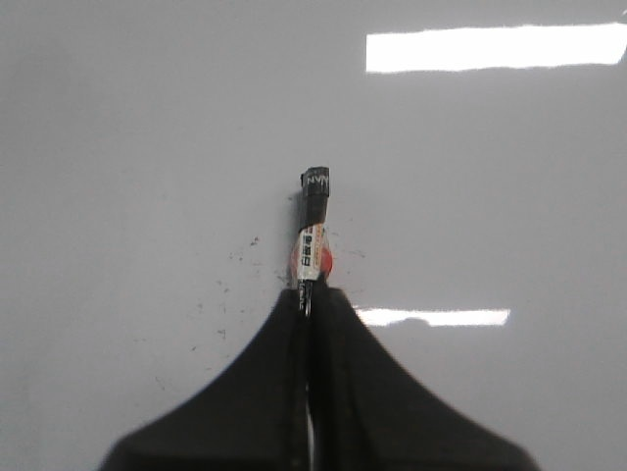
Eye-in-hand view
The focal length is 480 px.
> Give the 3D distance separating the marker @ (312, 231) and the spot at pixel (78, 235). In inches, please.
6.6 inches
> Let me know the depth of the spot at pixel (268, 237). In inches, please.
13.6 inches
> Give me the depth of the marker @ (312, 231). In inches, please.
12.8 inches
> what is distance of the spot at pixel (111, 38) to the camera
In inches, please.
15.5 inches
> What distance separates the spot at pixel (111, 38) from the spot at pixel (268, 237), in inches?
8.4 inches
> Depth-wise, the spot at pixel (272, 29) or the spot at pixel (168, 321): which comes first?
the spot at pixel (168, 321)
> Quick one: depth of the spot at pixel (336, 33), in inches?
15.5 inches
